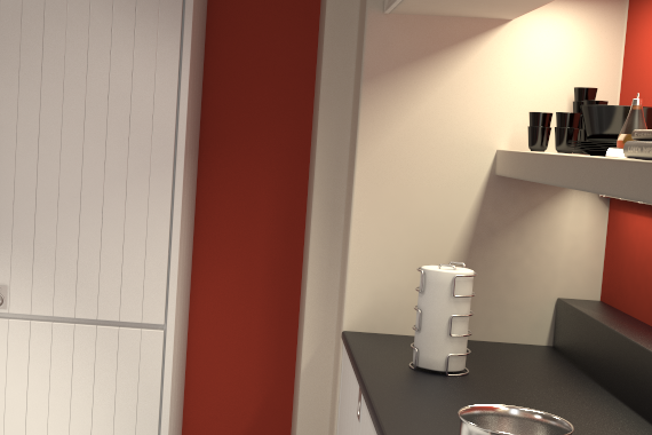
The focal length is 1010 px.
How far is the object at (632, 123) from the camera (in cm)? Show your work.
Edges: (639, 97), (618, 148)
True size ≈ 13.6 cm
Size in pixels = sqrt((639 - 618)^2 + (148 - 97)^2) = 55 px
Depth = focal length * true size / size in pixels = 1010 * 13.6 / 55 = 249.7 cm
